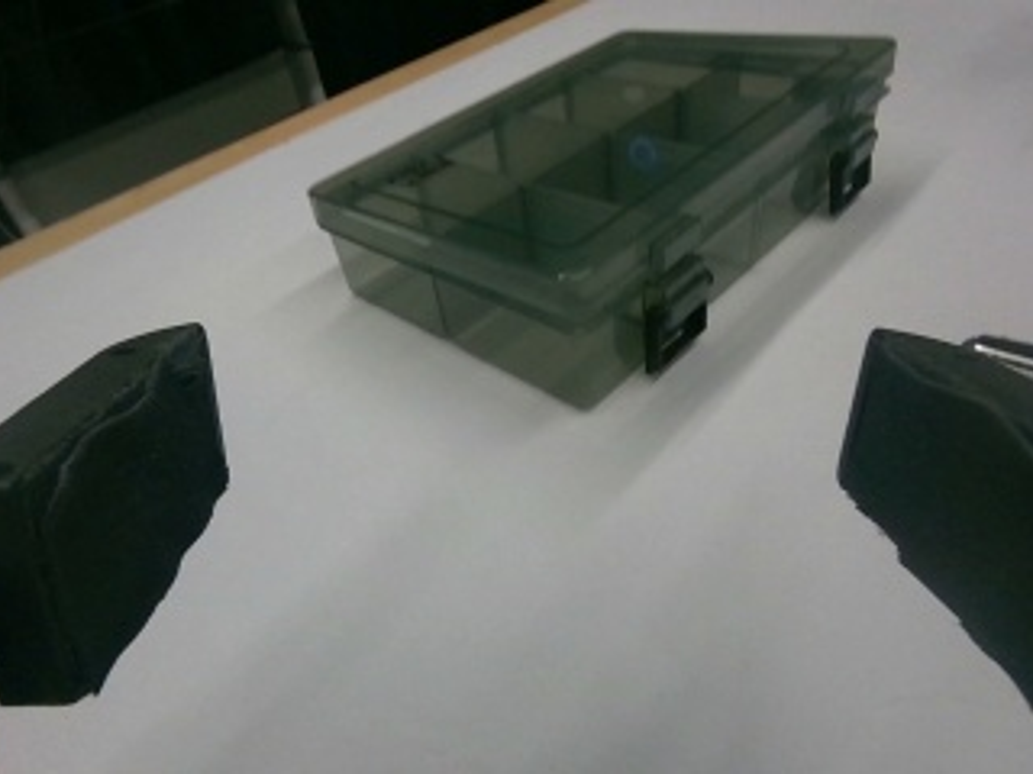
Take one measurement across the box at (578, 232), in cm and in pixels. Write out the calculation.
Real size ≈ 20.4 cm
Opposite edges: (406, 319), (886, 79)
Size in the image = √((886 - 406)² + (319 - 79)²) = 537 px
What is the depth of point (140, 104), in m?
1.733
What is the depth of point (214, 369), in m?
0.265
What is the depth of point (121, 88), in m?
1.723
